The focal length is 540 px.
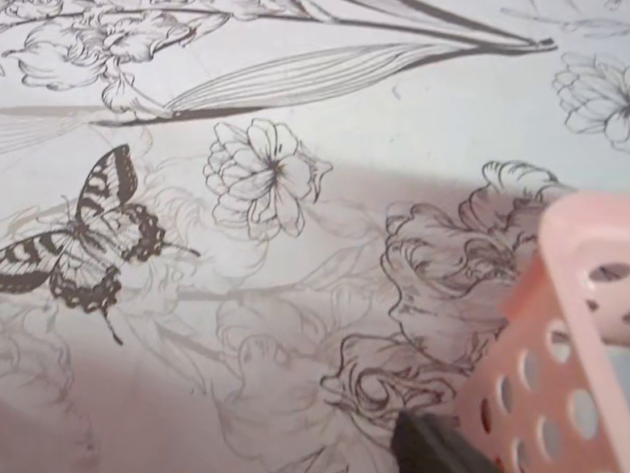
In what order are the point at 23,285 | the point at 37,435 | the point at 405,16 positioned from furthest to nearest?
the point at 405,16
the point at 23,285
the point at 37,435

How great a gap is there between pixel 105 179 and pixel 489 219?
15.9cm

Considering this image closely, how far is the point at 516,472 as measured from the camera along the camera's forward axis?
0.546ft

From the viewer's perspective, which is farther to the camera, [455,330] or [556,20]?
[556,20]

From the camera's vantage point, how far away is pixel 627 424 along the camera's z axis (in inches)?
4.94

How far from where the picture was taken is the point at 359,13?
32.1cm

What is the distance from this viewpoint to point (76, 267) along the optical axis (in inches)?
7.94

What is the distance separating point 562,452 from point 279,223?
0.385 feet

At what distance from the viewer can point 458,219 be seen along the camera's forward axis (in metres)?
0.251

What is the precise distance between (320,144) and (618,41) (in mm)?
181

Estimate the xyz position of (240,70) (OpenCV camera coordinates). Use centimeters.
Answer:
(-3.8, -8.0, 27.8)

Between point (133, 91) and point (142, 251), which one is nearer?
point (142, 251)

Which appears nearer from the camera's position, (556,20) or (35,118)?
(35,118)

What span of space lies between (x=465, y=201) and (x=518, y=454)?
110 mm

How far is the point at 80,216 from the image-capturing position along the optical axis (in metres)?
0.213

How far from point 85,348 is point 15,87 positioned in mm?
139

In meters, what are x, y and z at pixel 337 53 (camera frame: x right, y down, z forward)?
(0.011, -0.091, 0.298)

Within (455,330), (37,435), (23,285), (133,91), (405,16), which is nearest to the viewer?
(37,435)

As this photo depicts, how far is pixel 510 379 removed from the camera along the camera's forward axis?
0.546 feet

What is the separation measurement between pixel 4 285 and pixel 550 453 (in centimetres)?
17.0

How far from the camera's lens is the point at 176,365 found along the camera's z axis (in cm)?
19.2

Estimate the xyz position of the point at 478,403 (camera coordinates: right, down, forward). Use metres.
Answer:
(0.042, 0.043, 0.189)

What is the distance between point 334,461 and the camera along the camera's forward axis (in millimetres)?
190
